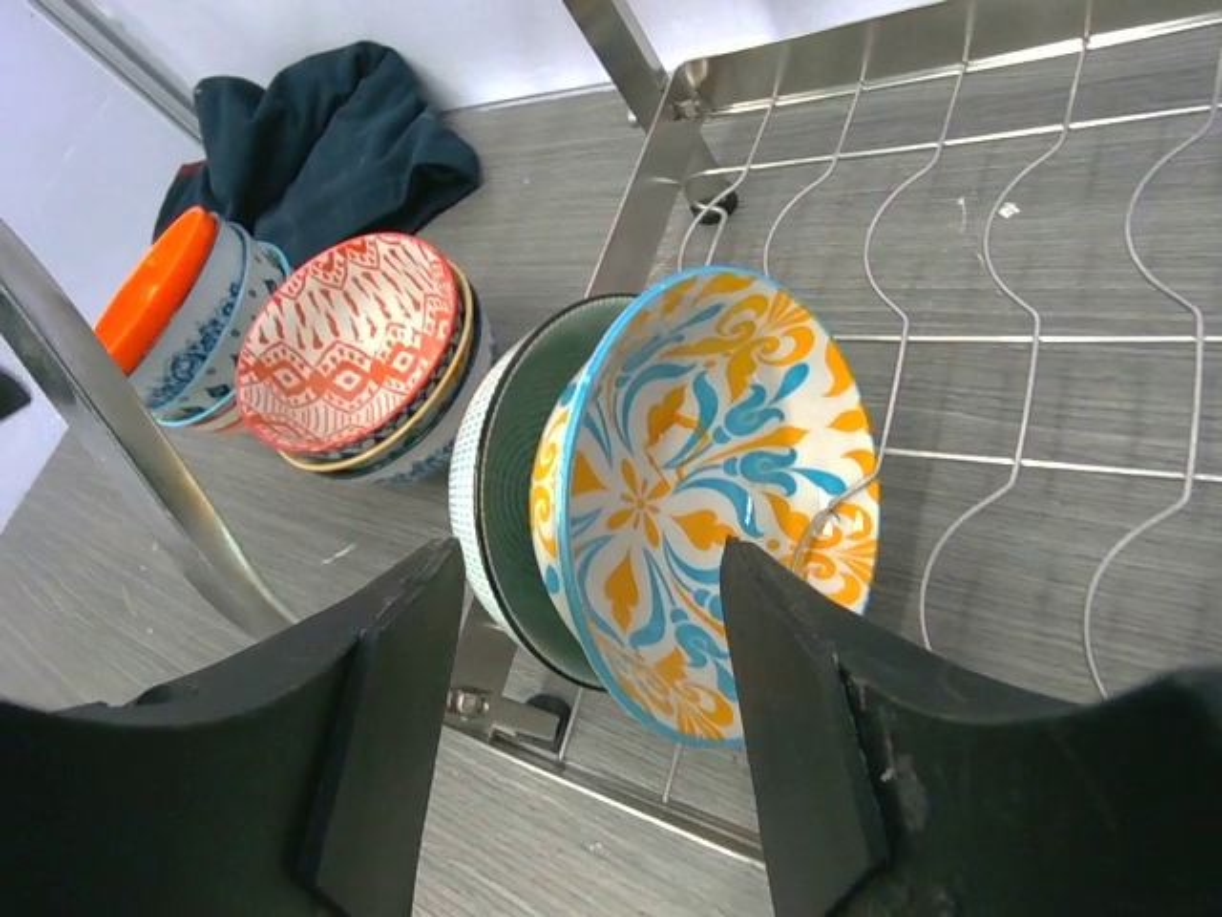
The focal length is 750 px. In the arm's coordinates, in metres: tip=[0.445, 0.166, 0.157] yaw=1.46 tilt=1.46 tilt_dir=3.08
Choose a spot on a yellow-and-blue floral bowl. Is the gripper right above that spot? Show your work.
Yellow-and-blue floral bowl: at (711, 425)
Where the gripper would land: (785, 718)
Gap right in the picture: about 0.010 m (measured in the arm's xy plane; from this camera angle, the point appears left of the landing spot)
Gap up in the picture: about 0.066 m
Picture right, in the arm's axes = (cos(yaw), sin(yaw)) = (cos(1.46), sin(1.46)) = (0.111, 0.994)
Picture up, in the arm's axes = (-sin(yaw), cos(yaw)) = (-0.994, 0.111)
Move = gap right * picture right + gap up * picture up = 0.010 * (0.111, 0.994) + 0.066 * (-0.994, 0.111) = (-0.064, 0.017) m
Goal = tip + move = (0.445, 0.166) + (-0.064, 0.017) = (0.381, 0.183) m
Distance to move = sqrt((-0.064)^2 + 0.017^2) = 0.066 m
Lined up (within 0.02 m)? 0.066 >= 0.02, so no
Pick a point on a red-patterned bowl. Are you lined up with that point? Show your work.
Red-patterned bowl: at (350, 339)
Where the gripper would land: (785, 718)
Gap right in the picture: about -0.187 m
Gap up in the picture: about 0.204 m
Picture right, in the arm's axes = (cos(yaw), sin(yaw)) = (cos(1.46), sin(1.46)) = (0.111, 0.994)
Picture up, in the arm's axes = (-sin(yaw), cos(yaw)) = (-0.994, 0.111)
Move = gap right * picture right + gap up * picture up = -0.187 * (0.111, 0.994) + 0.204 * (-0.994, 0.111) = (-0.224, -0.163) m
Goal = tip + move = (0.445, 0.166) + (-0.224, -0.163) = (0.221, 0.003) m
Distance to move = sqrt((-0.224)^2 + (-0.163)^2) = 0.277 m
Lined up (within 0.02 m)? 0.277 >= 0.02, so no
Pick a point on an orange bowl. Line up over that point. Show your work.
Orange bowl: at (159, 285)
Where the gripper would land: (785, 718)
Gap right in the picture: about -0.249 m
Gap up in the picture: about 0.210 m
Picture right, in the arm's axes = (cos(yaw), sin(yaw)) = (cos(1.46), sin(1.46)) = (0.111, 0.994)
Picture up, in the arm's axes = (-sin(yaw), cos(yaw)) = (-0.994, 0.111)
Move = gap right * picture right + gap up * picture up = -0.249 * (0.111, 0.994) + 0.210 * (-0.994, 0.111) = (-0.236, -0.224) m
Goal = tip + move = (0.445, 0.166) + (-0.236, -0.224) = (0.209, -0.058) m
Distance to move = sqrt((-0.236)^2 + (-0.224)^2) = 0.325 m
Lined up before the move (within 0.02 m)? 0.325 >= 0.02, so no
